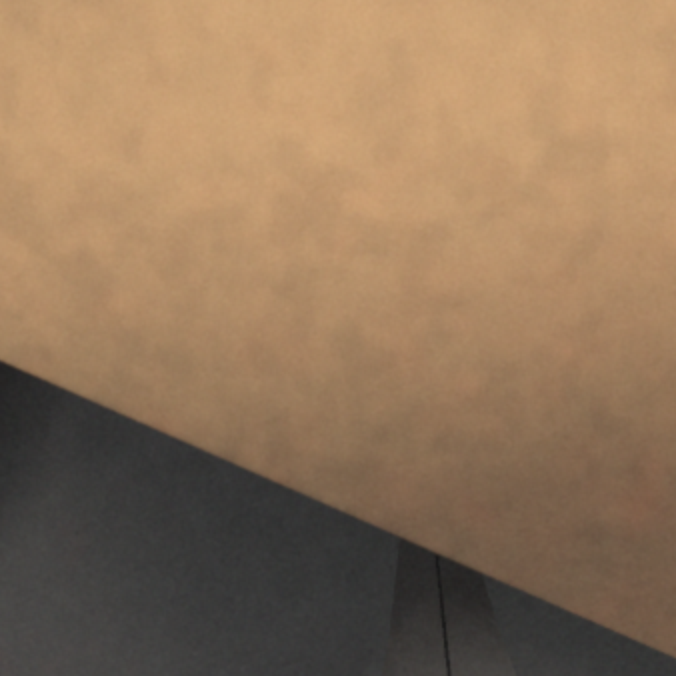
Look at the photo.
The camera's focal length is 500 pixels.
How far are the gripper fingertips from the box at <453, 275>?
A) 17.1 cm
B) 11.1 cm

B)

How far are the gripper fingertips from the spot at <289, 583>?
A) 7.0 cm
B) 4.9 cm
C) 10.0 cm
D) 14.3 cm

B)

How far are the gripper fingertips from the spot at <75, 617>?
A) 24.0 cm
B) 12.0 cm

B)

